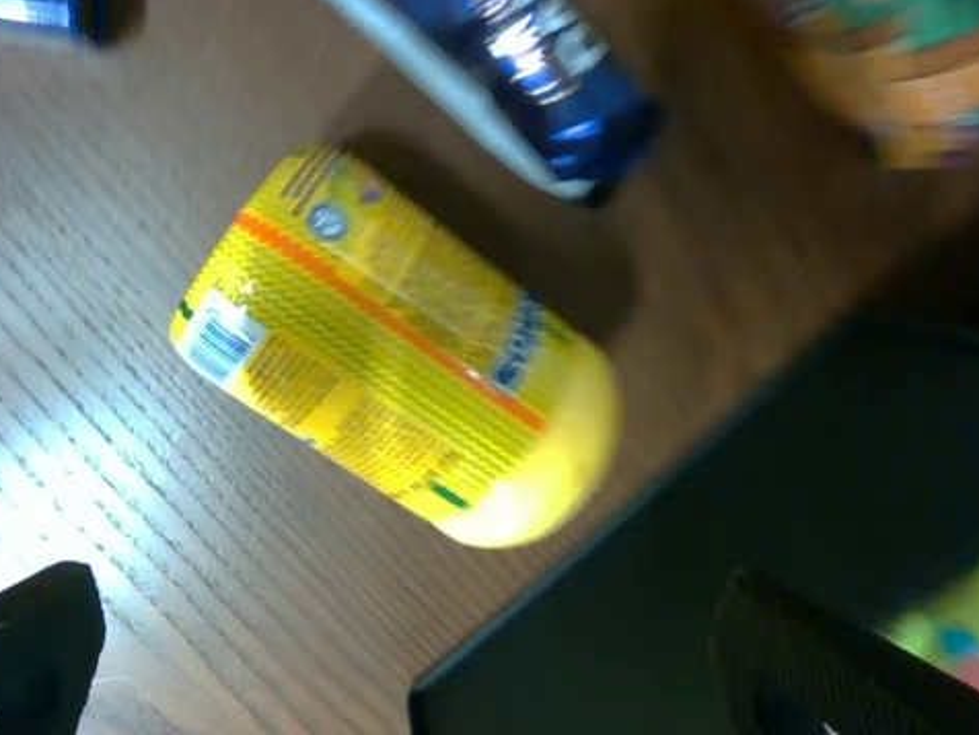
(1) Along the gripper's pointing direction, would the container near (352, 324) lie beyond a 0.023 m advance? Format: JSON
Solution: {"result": true}
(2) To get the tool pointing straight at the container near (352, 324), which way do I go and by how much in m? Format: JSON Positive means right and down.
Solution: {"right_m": -0.009, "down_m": -0.023}
